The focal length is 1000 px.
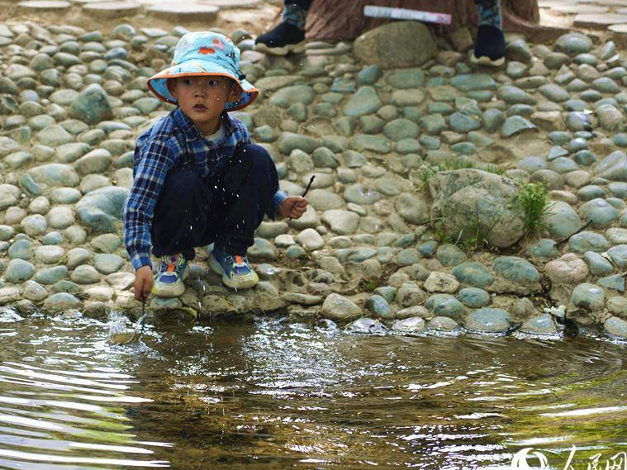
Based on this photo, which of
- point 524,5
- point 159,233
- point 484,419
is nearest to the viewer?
point 484,419

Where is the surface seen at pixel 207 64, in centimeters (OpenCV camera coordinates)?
(-39, -62, 364)

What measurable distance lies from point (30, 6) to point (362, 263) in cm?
294

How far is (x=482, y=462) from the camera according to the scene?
254 cm

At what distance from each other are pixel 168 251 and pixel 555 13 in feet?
10.9

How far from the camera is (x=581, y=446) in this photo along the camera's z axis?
263cm

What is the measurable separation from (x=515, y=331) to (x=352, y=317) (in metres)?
0.65

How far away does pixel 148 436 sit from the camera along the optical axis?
2.68 meters

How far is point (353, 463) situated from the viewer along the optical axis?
2.52 meters

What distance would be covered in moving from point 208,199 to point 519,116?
195 centimetres

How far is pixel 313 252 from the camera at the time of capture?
449 cm

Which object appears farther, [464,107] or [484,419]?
[464,107]

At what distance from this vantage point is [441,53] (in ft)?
18.4

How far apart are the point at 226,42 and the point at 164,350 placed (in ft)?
3.86

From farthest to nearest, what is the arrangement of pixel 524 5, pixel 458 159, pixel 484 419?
pixel 524 5 → pixel 458 159 → pixel 484 419

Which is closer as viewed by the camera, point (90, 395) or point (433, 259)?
point (90, 395)

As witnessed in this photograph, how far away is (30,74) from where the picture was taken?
5350 millimetres

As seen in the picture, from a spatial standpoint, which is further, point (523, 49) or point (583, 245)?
point (523, 49)

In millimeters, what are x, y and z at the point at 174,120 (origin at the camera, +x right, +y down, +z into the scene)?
(-534, -442, 3813)

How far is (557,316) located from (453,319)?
419mm

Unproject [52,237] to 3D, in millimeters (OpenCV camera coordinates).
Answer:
(-1171, 11, 4410)

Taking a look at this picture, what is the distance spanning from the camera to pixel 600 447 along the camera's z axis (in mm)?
2628

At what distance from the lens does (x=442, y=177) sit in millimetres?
4616
